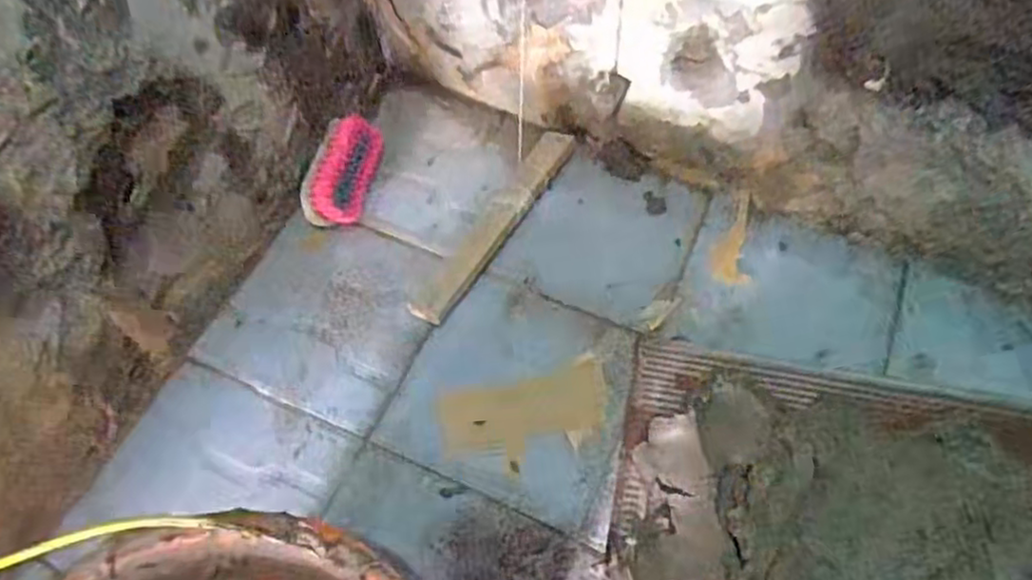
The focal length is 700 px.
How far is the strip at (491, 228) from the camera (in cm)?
71.1
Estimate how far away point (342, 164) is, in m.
0.71
